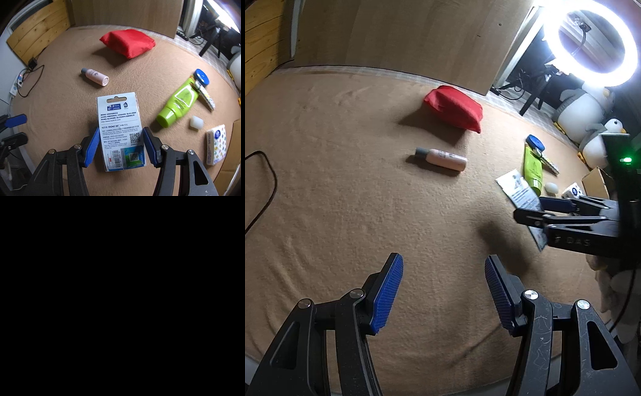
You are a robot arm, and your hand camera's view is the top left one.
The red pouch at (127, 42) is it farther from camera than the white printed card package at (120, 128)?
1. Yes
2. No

1. Yes

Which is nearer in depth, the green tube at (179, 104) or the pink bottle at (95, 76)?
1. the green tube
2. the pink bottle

1. the green tube

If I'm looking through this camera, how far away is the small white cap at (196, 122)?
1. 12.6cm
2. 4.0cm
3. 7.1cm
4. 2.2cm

1. 12.6cm

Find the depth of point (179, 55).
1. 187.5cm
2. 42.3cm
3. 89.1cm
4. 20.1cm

4. 20.1cm

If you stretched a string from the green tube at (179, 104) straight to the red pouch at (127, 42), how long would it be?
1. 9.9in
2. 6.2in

2. 6.2in

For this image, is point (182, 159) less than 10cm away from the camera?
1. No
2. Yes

2. Yes

